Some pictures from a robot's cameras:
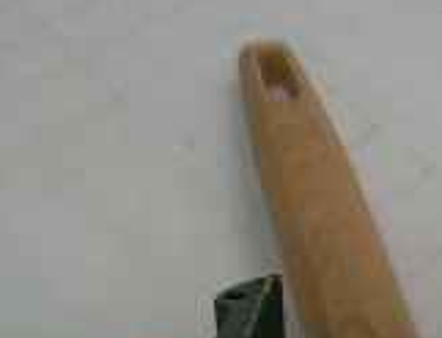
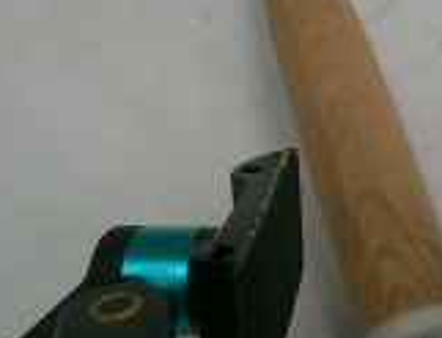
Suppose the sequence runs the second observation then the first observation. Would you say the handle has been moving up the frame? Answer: no
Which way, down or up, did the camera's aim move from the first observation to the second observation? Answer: down
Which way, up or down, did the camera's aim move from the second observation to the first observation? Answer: up
